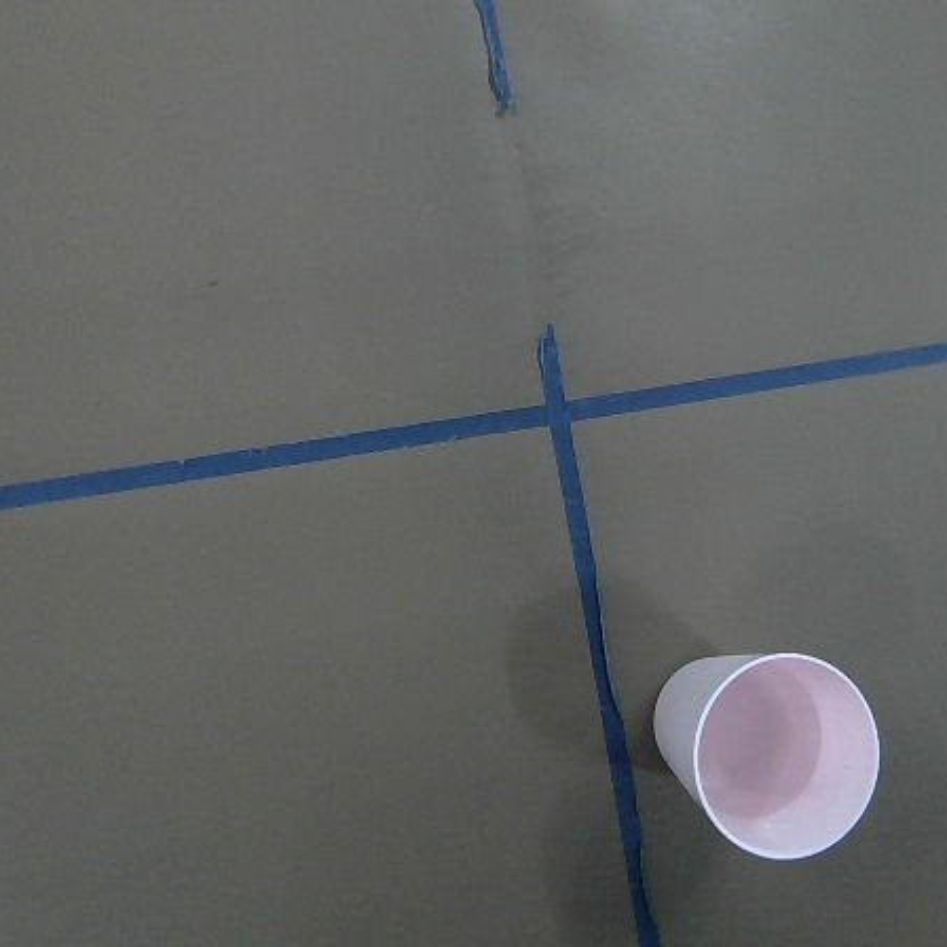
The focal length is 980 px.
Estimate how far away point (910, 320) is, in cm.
45.2
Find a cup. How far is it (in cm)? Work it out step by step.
Position in the image: (770, 740)
Opposite edges: (766, 654), (766, 857)
Size in pixels = 857 - 654 = 203 px
Physical size: about 8.2 cm
Distance = focal length * physical size / size in pixels = 980 * 8.2 / 203 = 39.6 cm
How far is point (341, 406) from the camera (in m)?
0.407
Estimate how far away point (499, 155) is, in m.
0.426
